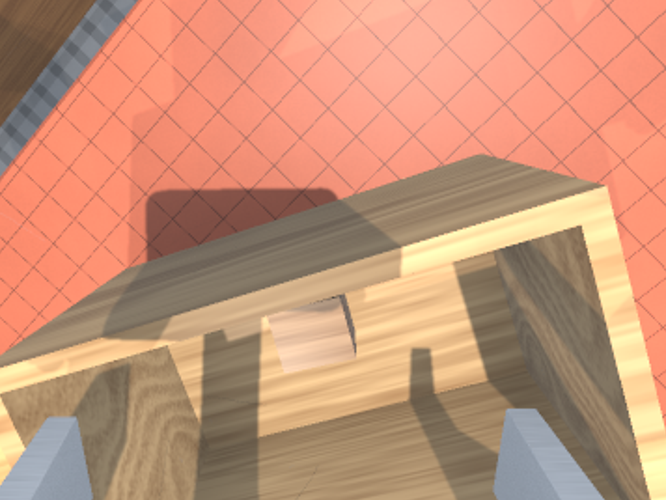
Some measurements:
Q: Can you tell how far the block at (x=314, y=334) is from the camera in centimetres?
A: About 15.1 cm.
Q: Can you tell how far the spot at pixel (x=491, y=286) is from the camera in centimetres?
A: About 16.8 cm.
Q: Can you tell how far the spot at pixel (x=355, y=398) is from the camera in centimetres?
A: About 17.9 cm.
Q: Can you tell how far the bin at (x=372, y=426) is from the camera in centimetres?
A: About 17.1 cm.
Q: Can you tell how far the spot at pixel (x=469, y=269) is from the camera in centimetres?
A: About 16.6 cm.
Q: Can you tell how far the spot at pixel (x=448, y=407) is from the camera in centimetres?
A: About 16.8 cm.
